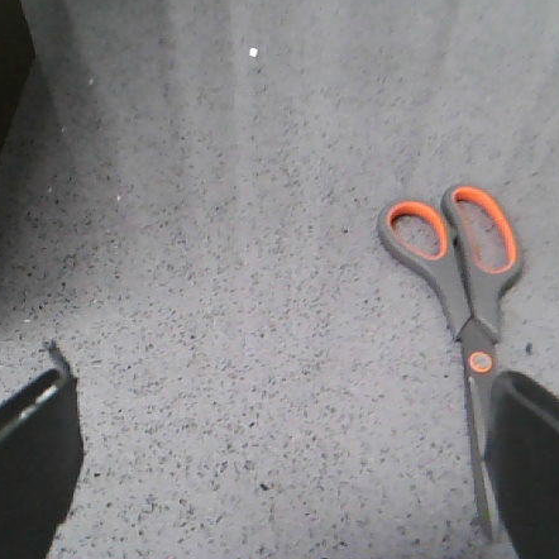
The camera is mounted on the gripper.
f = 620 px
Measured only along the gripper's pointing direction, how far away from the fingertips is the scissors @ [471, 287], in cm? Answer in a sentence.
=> The forward distance from the fingertips along the tool axis to the scissors @ [471, 287] is 20.1 centimeters.
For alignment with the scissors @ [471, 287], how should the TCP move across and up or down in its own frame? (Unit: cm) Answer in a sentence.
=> In the end effector's frame, pointing the fingers straight at the scissors @ [471, 287] calls for a shift of 9.6 centimeters right and 6.7 centimeters down.
